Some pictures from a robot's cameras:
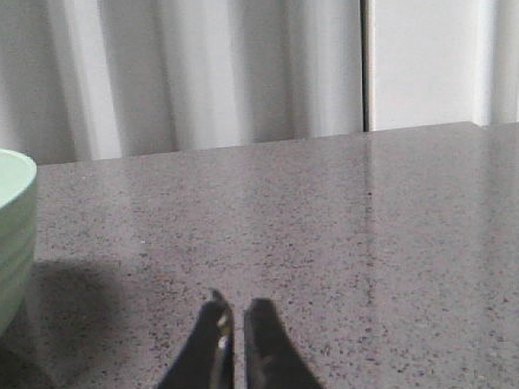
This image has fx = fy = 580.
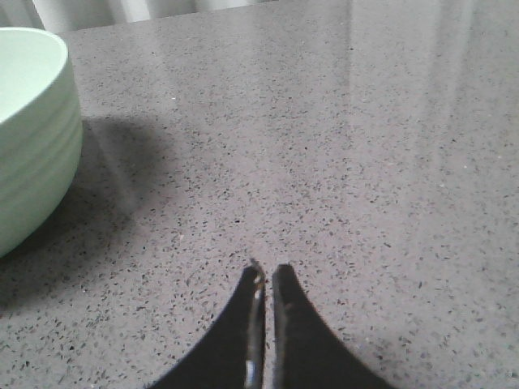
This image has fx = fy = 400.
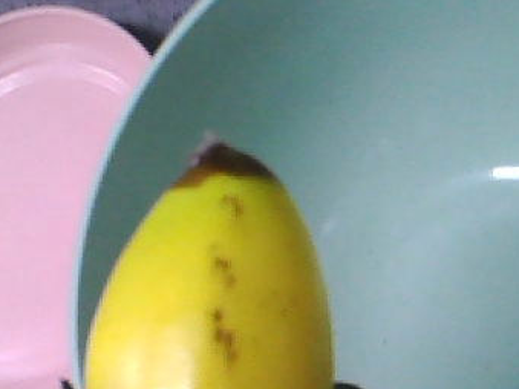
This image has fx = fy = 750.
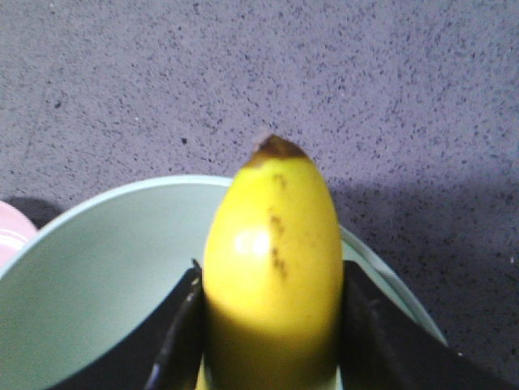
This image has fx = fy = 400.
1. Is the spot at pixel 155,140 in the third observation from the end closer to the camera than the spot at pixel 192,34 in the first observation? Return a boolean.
True
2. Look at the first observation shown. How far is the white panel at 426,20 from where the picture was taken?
63.1 cm.
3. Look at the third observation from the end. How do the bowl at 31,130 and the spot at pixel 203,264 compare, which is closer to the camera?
The bowl at 31,130.
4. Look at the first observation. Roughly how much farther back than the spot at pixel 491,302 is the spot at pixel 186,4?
30.9 cm.
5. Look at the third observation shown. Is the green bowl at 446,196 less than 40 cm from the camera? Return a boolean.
True
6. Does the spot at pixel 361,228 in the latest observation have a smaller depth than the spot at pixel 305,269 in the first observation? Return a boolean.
True
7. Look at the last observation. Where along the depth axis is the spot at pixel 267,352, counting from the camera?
8.9 cm.
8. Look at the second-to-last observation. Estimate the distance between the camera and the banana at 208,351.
8.9 cm.
